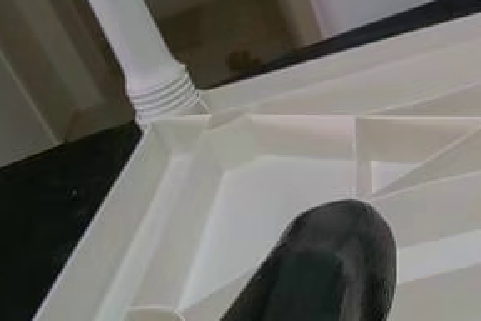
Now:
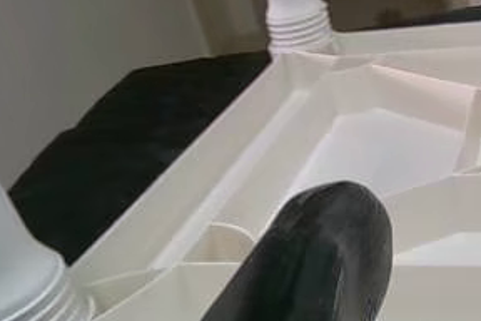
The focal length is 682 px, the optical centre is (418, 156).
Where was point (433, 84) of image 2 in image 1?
[312, 121]
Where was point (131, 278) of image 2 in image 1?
out of view
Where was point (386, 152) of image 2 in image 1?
[283, 197]
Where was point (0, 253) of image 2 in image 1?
out of view
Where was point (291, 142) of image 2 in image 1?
[185, 210]
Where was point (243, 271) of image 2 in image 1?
on the gripper
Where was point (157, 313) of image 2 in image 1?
out of view
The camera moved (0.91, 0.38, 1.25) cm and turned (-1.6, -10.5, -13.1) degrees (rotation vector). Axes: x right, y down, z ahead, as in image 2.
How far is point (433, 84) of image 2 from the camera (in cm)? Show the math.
In image 1: (312, 121)
Lens distortion: small
With the camera's turn undone = (312, 121) rotated by (1.6, 10.5, 13.1) degrees = (449, 94)
Disparity in x = 449 - 433 = 16 px
Pixels from centre = 449 - 418 = 31 px
Depth = (focal length * move right - pixels from centre * move ahead) / disparity = (682 * 0.91 - 31 * 1.25) / 16 = (620.62 - 38.75) / 16 = 581.87 / 16 = 36.4 cm
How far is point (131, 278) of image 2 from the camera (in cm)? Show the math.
In image 1: out of view, so can't triangulate
Estimated depth ≈ 23.9 cm
